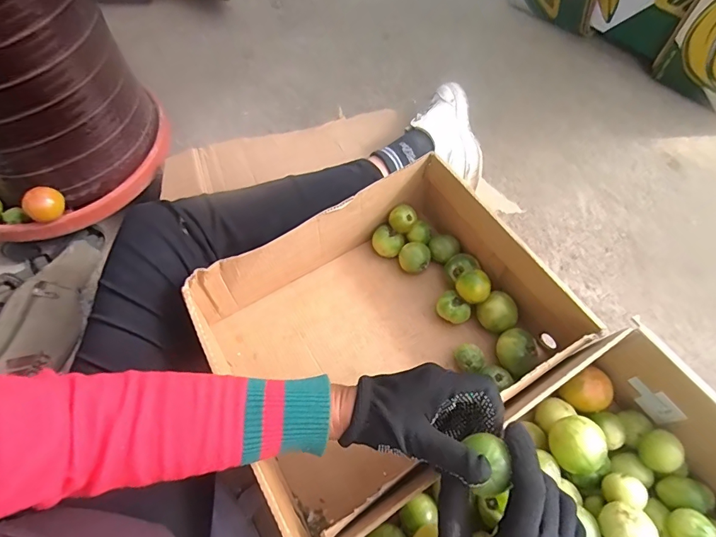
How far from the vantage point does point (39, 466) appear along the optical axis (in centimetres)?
25.5

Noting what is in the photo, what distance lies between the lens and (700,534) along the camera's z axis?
1.130 feet

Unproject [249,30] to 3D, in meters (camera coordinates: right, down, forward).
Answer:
(-0.249, -0.549, 0.978)

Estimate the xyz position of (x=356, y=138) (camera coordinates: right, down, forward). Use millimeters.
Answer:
(-3, -217, 707)

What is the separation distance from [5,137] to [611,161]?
91.3 cm

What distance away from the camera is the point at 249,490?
1.557ft

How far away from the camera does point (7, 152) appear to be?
1.769 feet

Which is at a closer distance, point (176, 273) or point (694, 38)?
point (176, 273)

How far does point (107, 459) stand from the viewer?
286 mm

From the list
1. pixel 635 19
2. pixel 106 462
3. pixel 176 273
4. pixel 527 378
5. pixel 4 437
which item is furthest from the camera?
pixel 635 19

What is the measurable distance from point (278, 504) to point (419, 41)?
37.21 inches

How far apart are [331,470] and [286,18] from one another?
38.61 inches

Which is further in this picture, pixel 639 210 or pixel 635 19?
pixel 635 19

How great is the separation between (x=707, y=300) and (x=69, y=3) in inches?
37.68

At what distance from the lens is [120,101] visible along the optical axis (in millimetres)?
610

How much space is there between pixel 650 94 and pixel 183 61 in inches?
38.42

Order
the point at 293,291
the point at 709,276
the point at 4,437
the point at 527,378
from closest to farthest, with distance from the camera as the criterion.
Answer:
the point at 4,437, the point at 527,378, the point at 293,291, the point at 709,276

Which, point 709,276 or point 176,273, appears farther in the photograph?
point 709,276

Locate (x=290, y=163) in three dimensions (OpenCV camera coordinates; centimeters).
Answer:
(-11.0, -17.2, 69.3)

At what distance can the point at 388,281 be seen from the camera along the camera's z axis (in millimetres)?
552

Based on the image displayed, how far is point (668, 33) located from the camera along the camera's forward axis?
79.8 cm

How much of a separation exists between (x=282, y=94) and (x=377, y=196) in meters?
0.461

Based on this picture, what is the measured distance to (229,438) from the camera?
0.313m
